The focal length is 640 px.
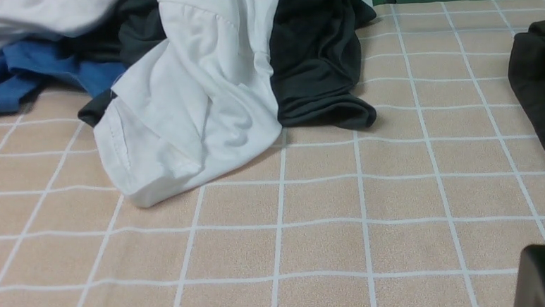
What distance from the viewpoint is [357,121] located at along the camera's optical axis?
0.422 meters

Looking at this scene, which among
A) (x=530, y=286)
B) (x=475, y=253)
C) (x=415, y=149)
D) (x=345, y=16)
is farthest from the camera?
(x=345, y=16)

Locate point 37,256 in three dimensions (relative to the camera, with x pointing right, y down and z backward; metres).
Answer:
(-0.124, 0.054, -0.354)

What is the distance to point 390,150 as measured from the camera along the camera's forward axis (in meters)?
0.405

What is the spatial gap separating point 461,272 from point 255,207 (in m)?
0.122

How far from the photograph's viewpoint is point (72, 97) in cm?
49.1

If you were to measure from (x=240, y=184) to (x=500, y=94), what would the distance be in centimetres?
20.3

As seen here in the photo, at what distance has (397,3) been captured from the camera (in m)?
0.593

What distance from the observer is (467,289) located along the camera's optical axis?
30.6 cm

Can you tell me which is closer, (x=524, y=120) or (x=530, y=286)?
(x=530, y=286)

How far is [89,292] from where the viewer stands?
1.080 feet

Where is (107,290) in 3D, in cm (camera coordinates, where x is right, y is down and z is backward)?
(-8.2, 6.8, -33.0)

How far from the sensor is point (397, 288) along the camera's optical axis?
1.020ft

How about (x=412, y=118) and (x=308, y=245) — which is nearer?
(x=308, y=245)

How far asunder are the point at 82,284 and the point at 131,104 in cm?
13.9

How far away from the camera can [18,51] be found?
499 mm

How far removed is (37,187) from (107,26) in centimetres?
16.4

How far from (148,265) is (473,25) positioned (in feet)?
1.171

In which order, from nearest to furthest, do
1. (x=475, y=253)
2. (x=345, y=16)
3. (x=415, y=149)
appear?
(x=475, y=253) < (x=415, y=149) < (x=345, y=16)

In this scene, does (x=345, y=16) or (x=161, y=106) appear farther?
(x=345, y=16)

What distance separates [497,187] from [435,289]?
91 mm

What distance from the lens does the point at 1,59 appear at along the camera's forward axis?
1.686 feet

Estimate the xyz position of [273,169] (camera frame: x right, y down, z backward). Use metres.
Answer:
(0.001, 0.010, -0.400)
